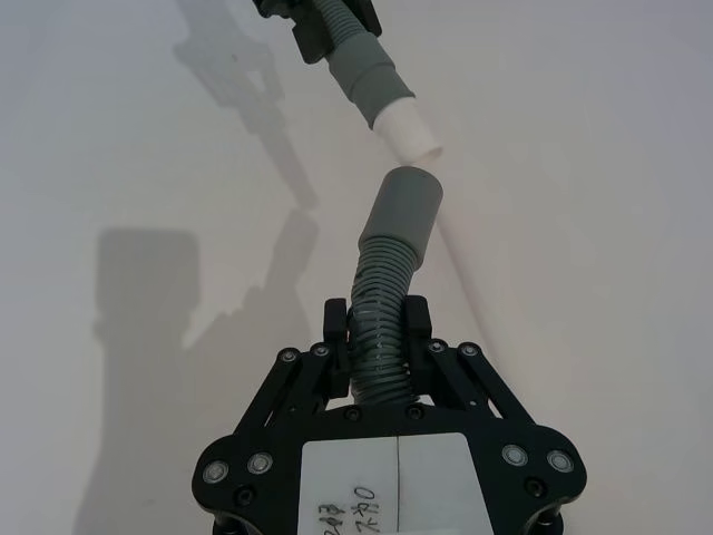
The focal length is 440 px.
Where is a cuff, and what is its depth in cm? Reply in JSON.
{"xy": [403, 205], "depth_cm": 17.9}
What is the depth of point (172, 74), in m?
0.301
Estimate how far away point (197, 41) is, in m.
0.326
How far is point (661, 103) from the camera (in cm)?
39.6
